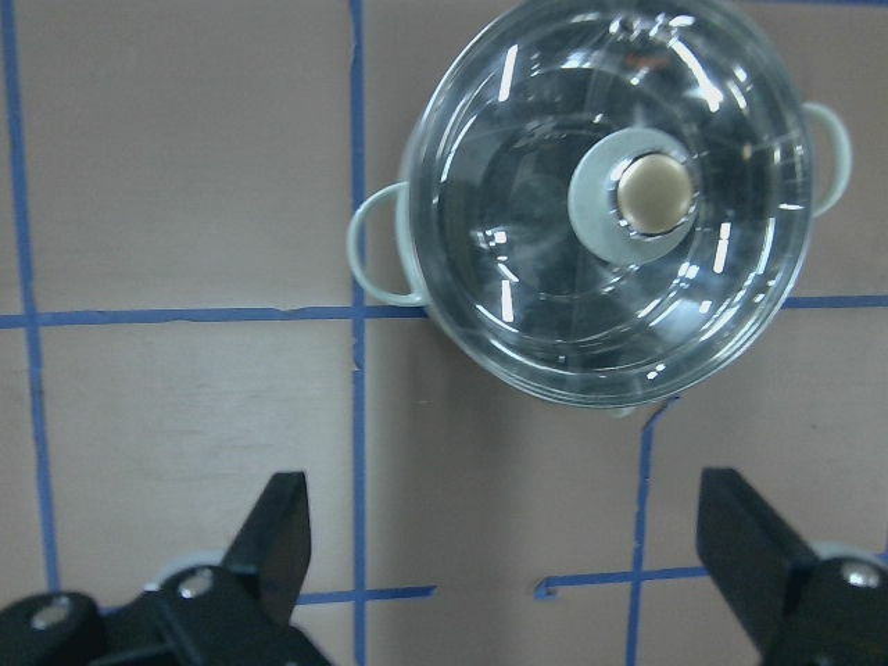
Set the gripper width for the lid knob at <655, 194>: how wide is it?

3.6 centimeters

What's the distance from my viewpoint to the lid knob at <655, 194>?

30.8 centimeters

